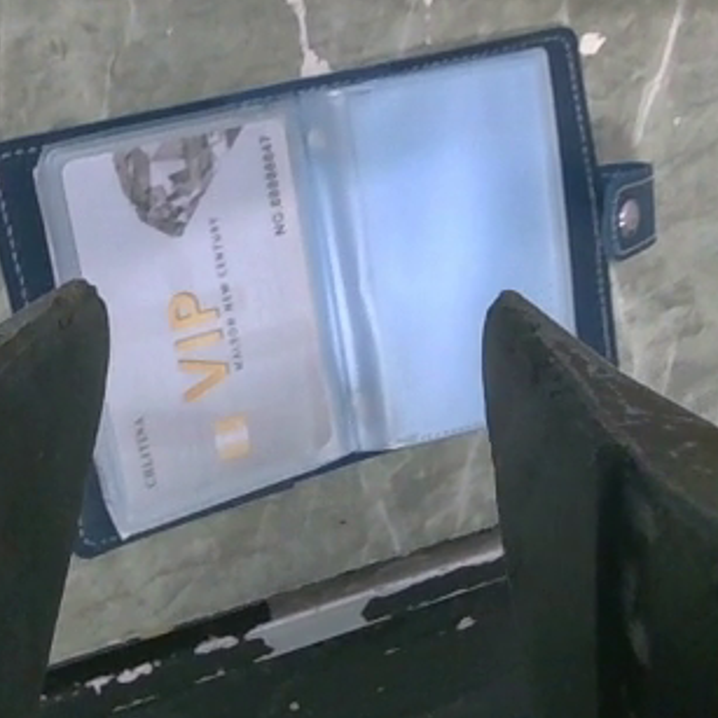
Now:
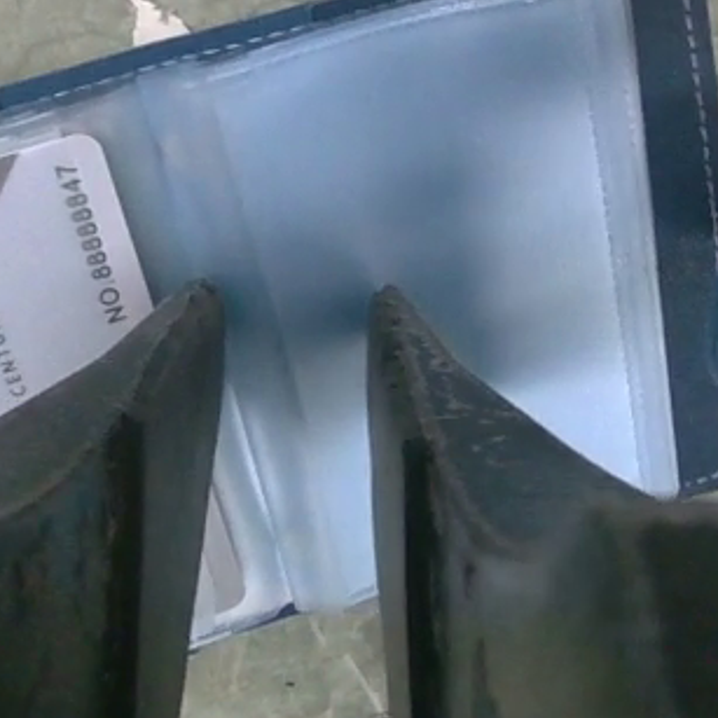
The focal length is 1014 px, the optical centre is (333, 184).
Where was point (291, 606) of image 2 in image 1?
[354, 455]
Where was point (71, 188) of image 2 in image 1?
[266, 149]
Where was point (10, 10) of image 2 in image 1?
[241, 48]
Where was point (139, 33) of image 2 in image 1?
[304, 68]
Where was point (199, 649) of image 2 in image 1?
[292, 486]
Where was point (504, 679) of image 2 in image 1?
on the gripper
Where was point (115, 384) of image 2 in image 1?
on the gripper
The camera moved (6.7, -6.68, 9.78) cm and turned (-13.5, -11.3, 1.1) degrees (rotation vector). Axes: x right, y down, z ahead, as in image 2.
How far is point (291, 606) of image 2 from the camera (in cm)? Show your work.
Match in image 1: (354, 455)
Lens distortion: small
Without the rotation = (354, 455) rotated by (13.5, 11.3, -1.1) degrees = (557, 210)
Parallax in y = 210 - 606 = -396 px
Pixels from centre = 210 - 184 = 26 px
Depth = (focal length * move down - pixels from centre * move ahead) / parallax = (1014 * (-6.68) - 26 * 9.78) / (-396) = (-6773.52 - 254.28) / (-396) = -7027.8 / (-396) = 17.7 cm
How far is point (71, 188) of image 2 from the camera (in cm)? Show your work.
Match in image 1: (266, 149)
Lens distortion: small
Without the rotation = (266, 149) rotated by (13.5, 11.3, -1.1) degrees = (466, -99)
Parallax in x = 466 - 71 = 395 px
Pixels from centre = 466 - 333 = 133 px
Depth = (focal length * move right - pixels from centre * move ahead) / parallax = (1014 * 6.7 - 133 * 9.78) / 395 = (6793.8 - 1300.74) / 395 = 5493.06 / 395 = 13.9 cm
